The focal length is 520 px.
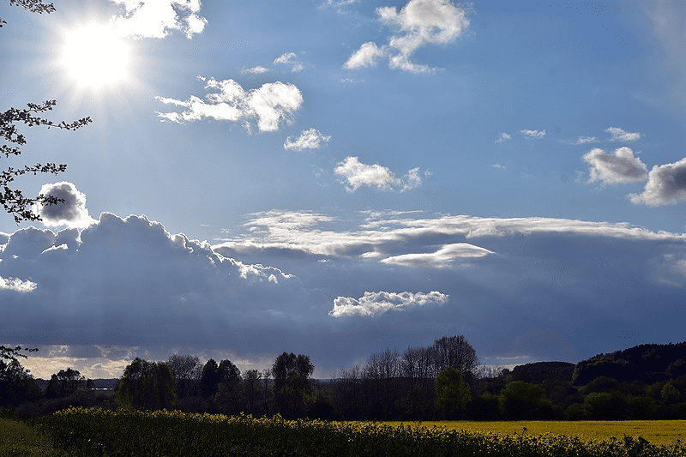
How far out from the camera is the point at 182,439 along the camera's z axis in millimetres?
25094

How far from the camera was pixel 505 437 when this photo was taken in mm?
23141

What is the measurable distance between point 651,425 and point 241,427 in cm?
3497

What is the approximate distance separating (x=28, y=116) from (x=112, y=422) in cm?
2733

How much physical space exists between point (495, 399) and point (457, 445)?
5027 cm

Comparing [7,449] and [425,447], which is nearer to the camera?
[7,449]

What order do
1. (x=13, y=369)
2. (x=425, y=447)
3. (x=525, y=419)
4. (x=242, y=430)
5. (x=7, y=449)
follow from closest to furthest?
(x=13, y=369) → (x=7, y=449) → (x=425, y=447) → (x=242, y=430) → (x=525, y=419)

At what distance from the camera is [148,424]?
31.7 metres

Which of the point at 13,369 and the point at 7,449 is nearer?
the point at 13,369

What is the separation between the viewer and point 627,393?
67312 mm

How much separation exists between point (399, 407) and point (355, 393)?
7.42 m

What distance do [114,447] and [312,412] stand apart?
163 feet

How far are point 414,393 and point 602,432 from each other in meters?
40.0

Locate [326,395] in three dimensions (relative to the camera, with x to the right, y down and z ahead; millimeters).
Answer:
(-2420, 24196, 74938)

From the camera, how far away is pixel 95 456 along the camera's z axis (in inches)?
896

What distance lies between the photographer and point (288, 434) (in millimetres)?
25234

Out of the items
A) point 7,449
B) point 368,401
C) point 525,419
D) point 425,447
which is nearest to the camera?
point 7,449

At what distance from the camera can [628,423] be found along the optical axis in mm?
46500

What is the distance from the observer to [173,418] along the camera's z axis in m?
34.8

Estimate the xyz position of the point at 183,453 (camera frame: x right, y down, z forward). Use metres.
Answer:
(-7.09, 10.00, 22.97)

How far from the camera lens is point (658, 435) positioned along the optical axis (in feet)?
113

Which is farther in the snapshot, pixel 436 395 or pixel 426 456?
pixel 436 395

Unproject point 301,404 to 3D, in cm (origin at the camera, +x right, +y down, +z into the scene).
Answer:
(-637, 2692, 7931)
